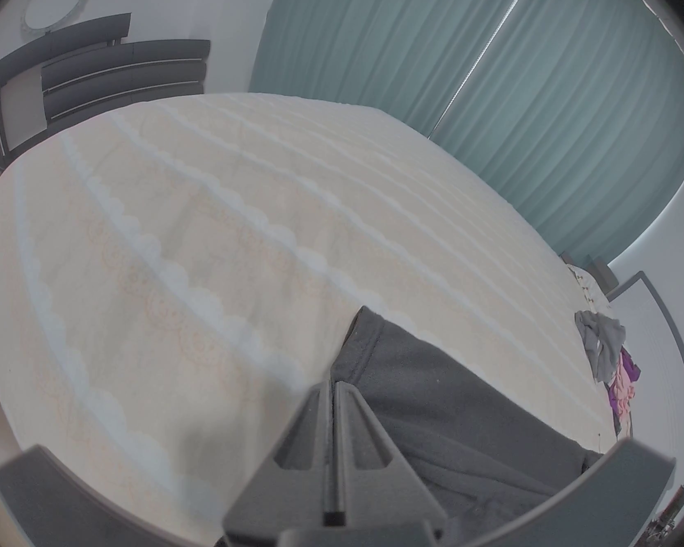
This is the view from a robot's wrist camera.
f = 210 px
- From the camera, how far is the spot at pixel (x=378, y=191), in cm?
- 27.3 cm.
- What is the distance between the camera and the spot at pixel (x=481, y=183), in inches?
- 32.0 in.
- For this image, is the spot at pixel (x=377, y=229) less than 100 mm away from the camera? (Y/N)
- N.
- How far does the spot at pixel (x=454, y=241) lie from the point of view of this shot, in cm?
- 28.5 cm.
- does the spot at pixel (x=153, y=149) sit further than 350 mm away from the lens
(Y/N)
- N.
